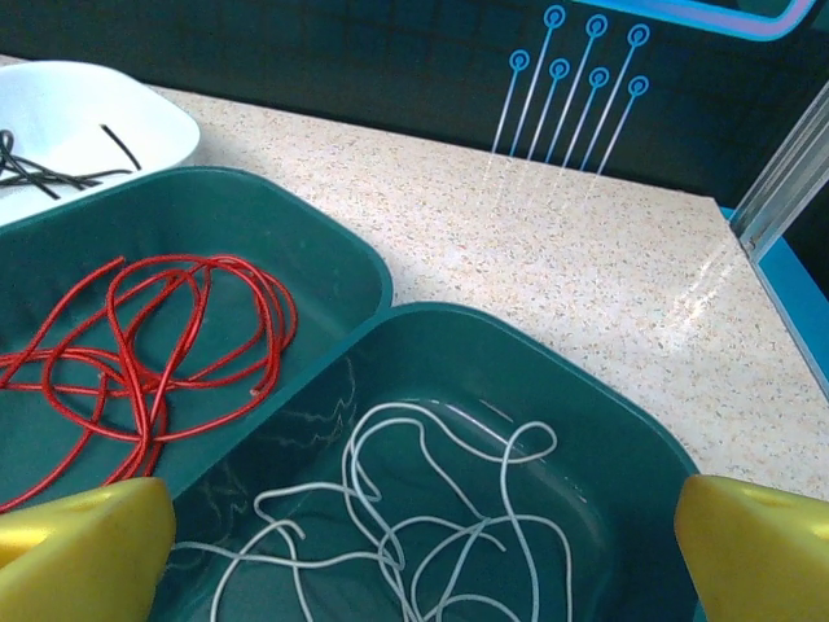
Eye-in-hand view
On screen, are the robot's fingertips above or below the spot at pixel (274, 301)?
Below.
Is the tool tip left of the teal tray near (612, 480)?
Yes.
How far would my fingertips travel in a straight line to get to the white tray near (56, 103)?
41.6 centimetres.
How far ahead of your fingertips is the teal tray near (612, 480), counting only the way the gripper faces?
11.0 centimetres.
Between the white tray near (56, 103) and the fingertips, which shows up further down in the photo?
The fingertips.
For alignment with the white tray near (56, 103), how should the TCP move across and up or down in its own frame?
26.1 centimetres to the left / 5.0 centimetres up.
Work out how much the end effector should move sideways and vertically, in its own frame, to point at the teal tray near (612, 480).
8.9 centimetres to the right / 10.1 centimetres down.
